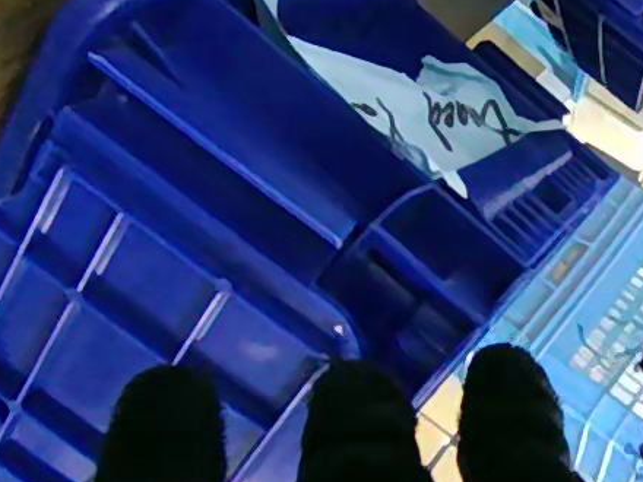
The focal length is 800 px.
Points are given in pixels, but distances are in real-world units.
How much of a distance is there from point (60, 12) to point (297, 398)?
115mm

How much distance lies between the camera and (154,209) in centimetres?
19.5

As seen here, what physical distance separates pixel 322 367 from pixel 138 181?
60 mm

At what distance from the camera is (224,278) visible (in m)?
0.190

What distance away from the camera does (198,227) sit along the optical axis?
194mm

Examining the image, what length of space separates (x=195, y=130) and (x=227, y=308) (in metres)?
0.042

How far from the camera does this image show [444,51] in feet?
1.103

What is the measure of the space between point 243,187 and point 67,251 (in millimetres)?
45

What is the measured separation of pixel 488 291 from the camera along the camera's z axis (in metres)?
0.209

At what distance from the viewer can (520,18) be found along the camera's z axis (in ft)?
1.853

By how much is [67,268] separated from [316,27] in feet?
0.439

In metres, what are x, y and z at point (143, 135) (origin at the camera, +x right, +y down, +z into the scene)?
(-0.039, -0.024, 0.196)

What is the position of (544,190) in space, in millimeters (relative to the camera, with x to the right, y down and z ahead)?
(80, -18, 277)

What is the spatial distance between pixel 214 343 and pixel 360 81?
12.5cm

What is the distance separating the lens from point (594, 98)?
0.573 meters

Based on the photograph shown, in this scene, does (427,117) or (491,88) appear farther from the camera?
(491,88)

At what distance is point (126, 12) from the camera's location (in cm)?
22.3

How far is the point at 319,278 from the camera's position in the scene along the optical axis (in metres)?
0.191

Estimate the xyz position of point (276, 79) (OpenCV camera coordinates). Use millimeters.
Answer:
(-11, -44, 226)
